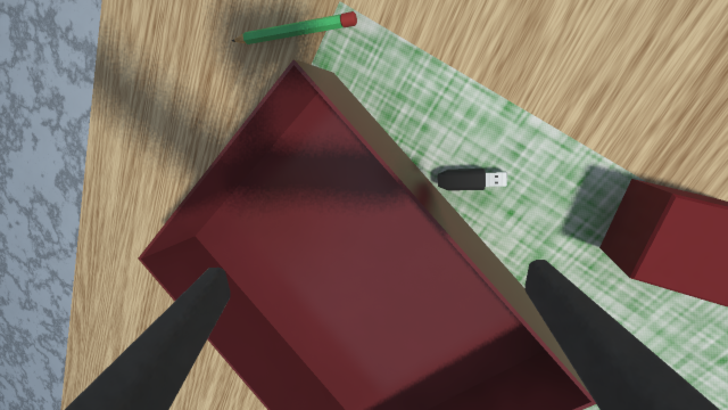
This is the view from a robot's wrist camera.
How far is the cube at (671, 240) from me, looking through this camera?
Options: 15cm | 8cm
15cm
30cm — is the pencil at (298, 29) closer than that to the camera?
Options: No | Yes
Yes
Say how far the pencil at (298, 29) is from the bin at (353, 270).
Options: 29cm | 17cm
17cm
